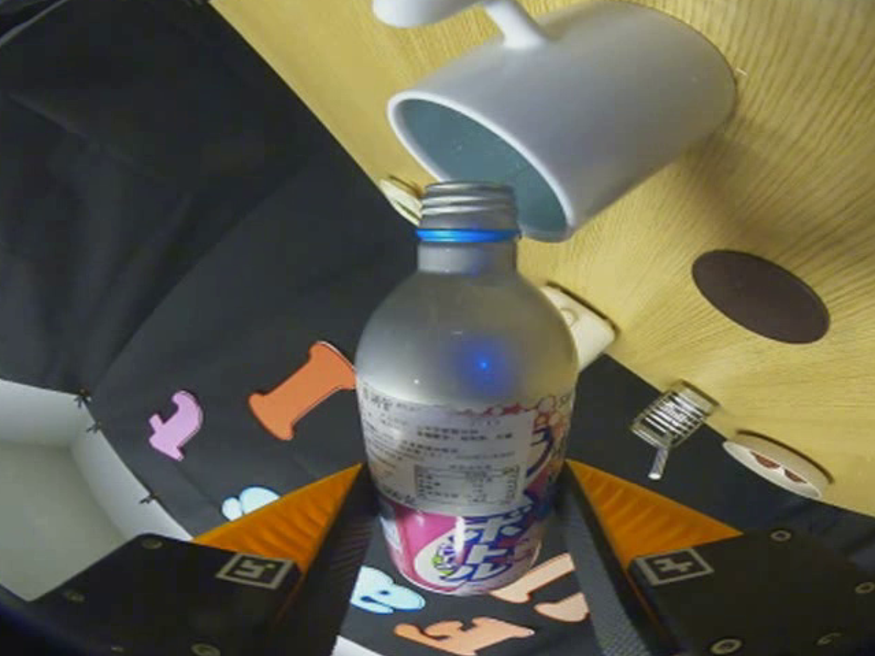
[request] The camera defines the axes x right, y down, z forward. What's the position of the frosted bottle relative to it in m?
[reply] (0.005, 0.017, 0.100)
